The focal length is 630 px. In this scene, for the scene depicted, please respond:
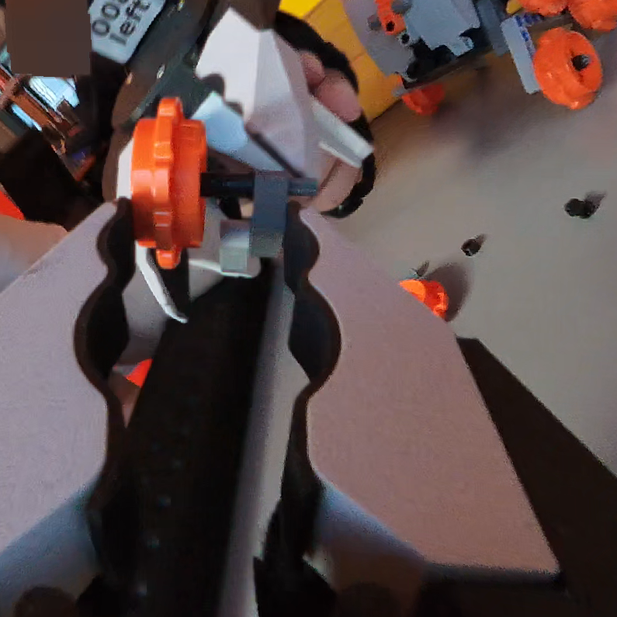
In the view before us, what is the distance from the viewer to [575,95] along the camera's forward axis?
1.010 ft

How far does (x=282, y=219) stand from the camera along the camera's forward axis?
14.4 centimetres

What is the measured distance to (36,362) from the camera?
0.278ft

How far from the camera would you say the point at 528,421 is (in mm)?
86

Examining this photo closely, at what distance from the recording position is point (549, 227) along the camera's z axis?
280 mm

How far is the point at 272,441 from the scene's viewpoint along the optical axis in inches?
12.15

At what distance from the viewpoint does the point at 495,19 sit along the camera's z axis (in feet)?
1.057

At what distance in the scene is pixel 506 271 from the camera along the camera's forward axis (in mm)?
278

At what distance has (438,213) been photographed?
0.349 metres
